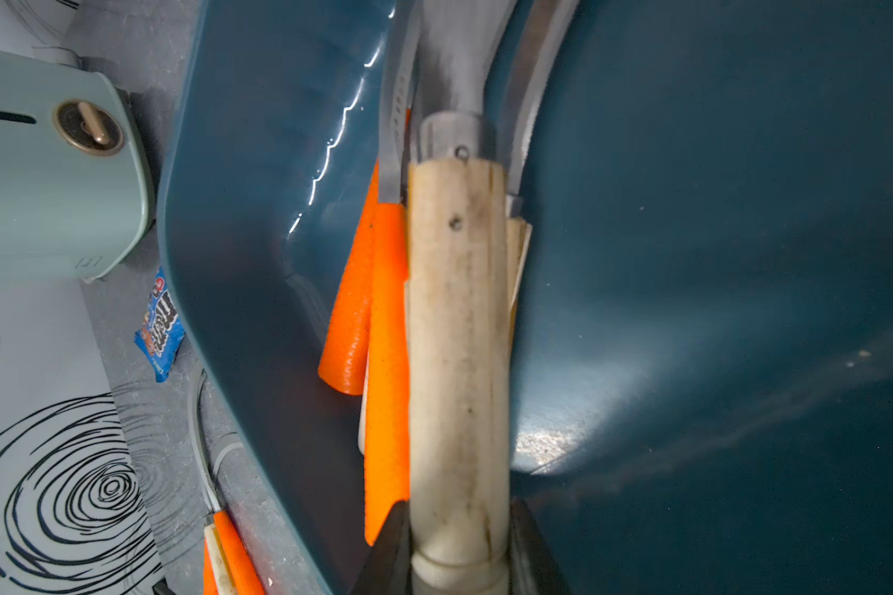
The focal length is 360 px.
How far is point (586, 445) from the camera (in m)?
0.15
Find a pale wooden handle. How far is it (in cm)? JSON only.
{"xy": [460, 276], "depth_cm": 6.8}
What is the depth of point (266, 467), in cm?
17.3
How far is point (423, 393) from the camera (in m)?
0.07
